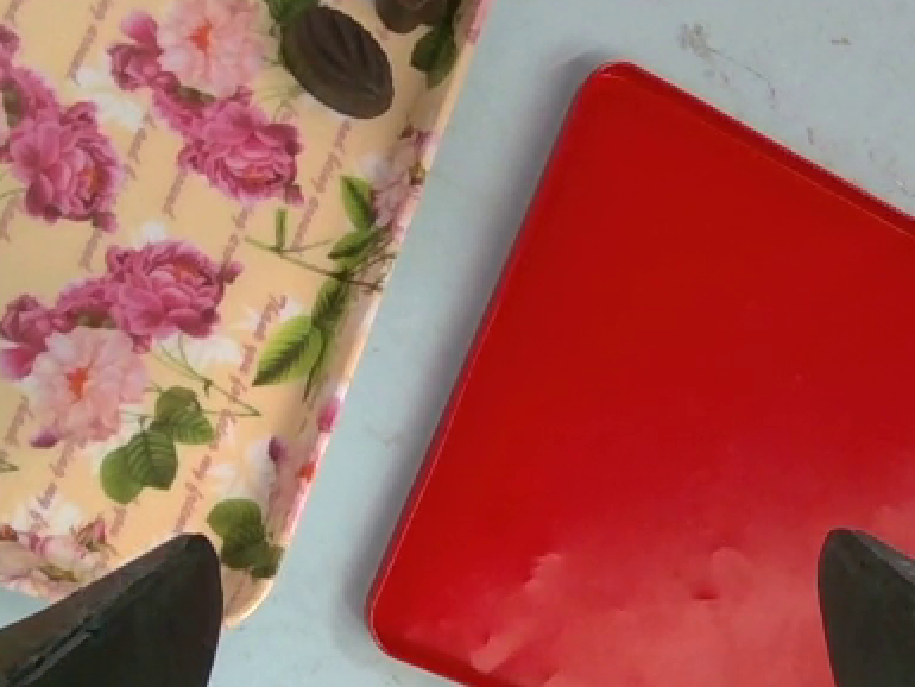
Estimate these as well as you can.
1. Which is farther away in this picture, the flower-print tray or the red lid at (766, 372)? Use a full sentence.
Of the two, the flower-print tray and the red lid at (766, 372), the farther is the red lid.
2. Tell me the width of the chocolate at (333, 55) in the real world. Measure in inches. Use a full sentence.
The real width of the chocolate at (333, 55) is roughly 1.0 in.
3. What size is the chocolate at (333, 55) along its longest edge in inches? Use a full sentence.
The longest visible dimension of the chocolate at (333, 55) is 1.4 in.
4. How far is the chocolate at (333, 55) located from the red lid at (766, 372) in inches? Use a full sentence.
The straight-line distance between the chocolate at (333, 55) and the red lid at (766, 372) is 6.7 in.
